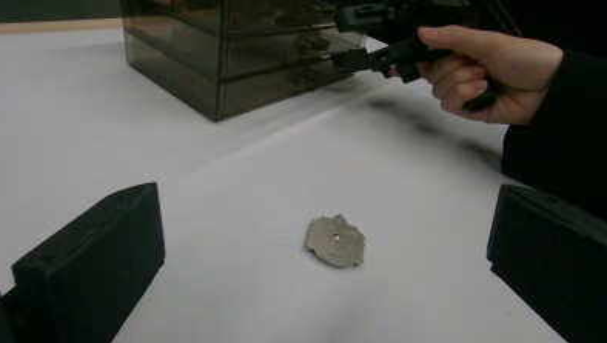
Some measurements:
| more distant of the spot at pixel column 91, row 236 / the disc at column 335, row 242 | the disc at column 335, row 242 |
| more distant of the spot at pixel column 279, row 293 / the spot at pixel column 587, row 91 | the spot at pixel column 587, row 91 |
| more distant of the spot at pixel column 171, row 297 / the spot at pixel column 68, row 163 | the spot at pixel column 68, row 163 |
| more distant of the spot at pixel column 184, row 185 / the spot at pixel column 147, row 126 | the spot at pixel column 147, row 126 |
